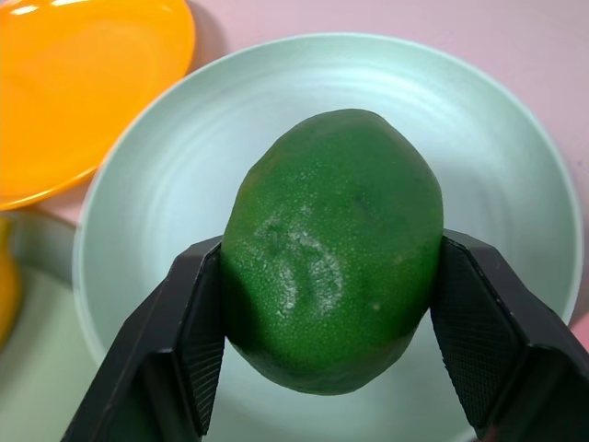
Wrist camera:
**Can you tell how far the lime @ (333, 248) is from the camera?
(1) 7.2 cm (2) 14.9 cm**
1

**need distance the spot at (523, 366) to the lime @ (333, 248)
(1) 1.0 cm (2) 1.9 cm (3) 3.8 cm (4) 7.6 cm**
3

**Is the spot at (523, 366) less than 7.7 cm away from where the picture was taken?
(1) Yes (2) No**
1

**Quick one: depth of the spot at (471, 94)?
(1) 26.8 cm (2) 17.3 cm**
2

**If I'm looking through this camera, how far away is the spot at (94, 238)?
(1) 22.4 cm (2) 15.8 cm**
2

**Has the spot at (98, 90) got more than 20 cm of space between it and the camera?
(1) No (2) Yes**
2

